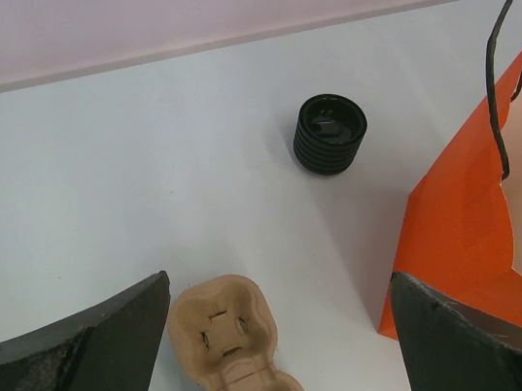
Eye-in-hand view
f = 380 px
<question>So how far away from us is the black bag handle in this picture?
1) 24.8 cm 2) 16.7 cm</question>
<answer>1</answer>
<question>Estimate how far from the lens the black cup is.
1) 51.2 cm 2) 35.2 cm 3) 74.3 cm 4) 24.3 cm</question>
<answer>1</answer>
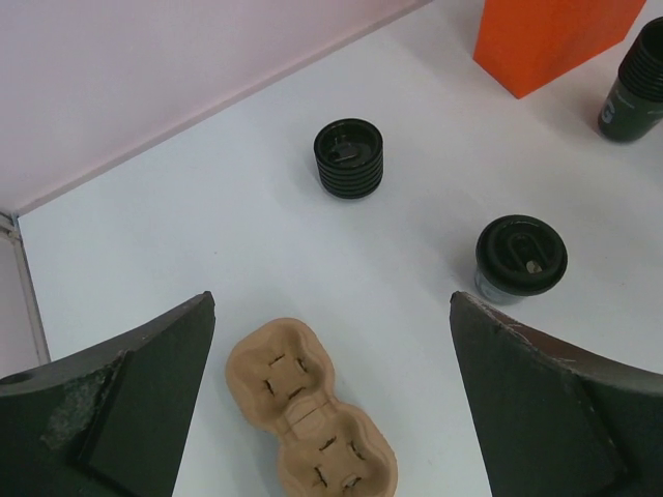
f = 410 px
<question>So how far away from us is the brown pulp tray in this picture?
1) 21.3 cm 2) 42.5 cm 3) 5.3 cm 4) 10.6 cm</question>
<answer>2</answer>
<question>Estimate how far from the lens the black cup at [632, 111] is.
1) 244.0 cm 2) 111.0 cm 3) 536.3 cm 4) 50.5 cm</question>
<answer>4</answer>
